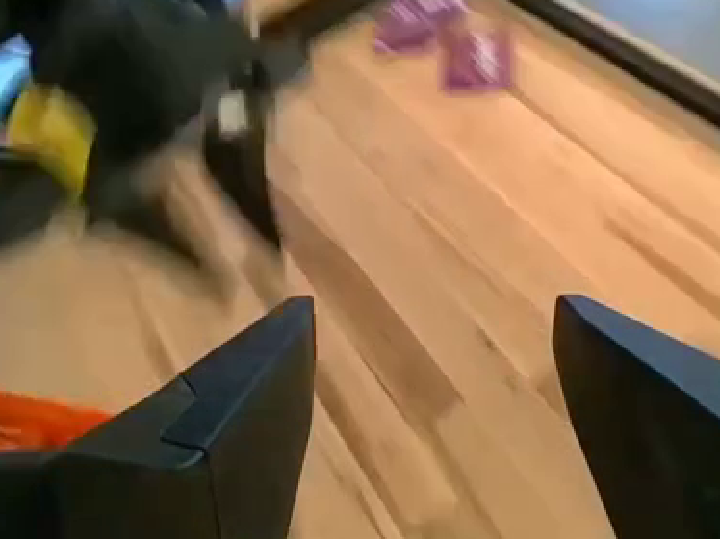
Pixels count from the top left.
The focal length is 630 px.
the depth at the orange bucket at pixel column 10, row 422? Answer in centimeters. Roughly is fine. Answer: 47 centimeters
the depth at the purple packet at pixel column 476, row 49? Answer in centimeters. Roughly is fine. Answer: 66 centimeters
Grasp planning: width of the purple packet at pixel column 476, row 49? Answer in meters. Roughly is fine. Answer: 0.07 meters
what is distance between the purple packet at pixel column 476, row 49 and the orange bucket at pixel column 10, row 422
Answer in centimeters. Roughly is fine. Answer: 54 centimeters
